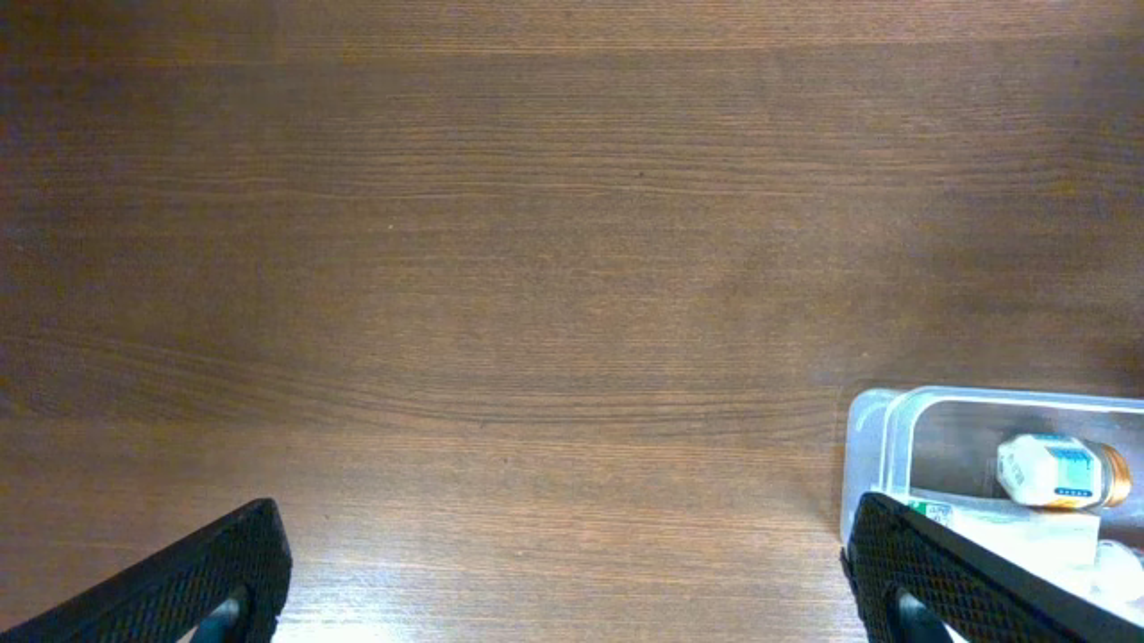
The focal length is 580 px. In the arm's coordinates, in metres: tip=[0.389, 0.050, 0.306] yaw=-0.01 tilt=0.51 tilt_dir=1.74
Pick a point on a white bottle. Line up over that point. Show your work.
White bottle: pixel (1062, 472)
Going straight down, the gripper lands at: (618, 392)
Error right in the image ~ 0.263 m
Error up in the image ~ -0.040 m
Image right, in the arm's axes = (cos(yaw), sin(yaw)) = (cos(-0.01), sin(-0.01)) = (1.000, -0.010)
Image up, in the arm's axes = (-sin(yaw), cos(yaw)) = (0.010, 1.000)
Move = error right * image right + error up * image up = 0.263 * (1.000, -0.010) + (-0.040) * (0.010, 1.000) = (0.263, -0.043) m
Goal = tip + move = (0.389, 0.050) + (0.263, -0.043) = (0.652, 0.007) m
Distance to move = sqrt(0.263**2 + (-0.043)**2) = 0.266 m
Lined up before moving (within 0.02 m)? 0.266 >= 0.02, so no
